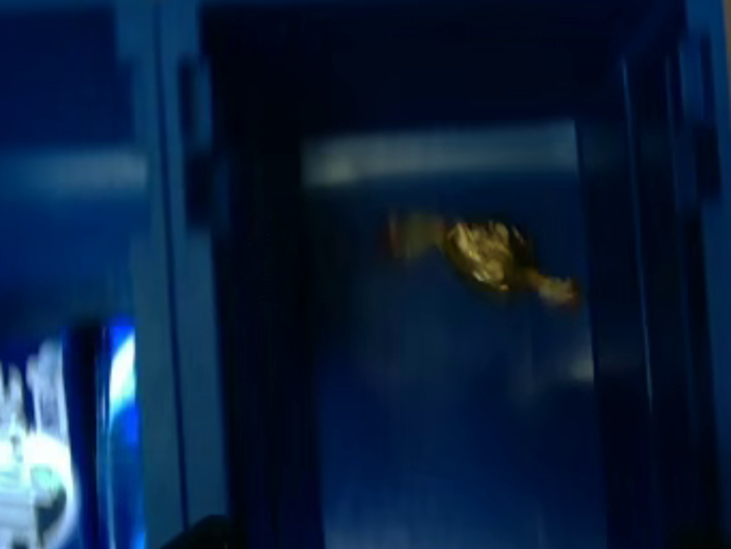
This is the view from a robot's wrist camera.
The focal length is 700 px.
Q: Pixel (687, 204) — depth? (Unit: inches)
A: 4.8
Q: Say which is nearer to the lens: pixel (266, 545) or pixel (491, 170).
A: pixel (266, 545)
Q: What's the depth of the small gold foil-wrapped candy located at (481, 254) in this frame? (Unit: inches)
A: 7.6
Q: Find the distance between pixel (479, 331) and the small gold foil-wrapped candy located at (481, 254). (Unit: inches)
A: 0.9
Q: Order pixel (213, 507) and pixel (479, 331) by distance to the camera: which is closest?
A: pixel (213, 507)
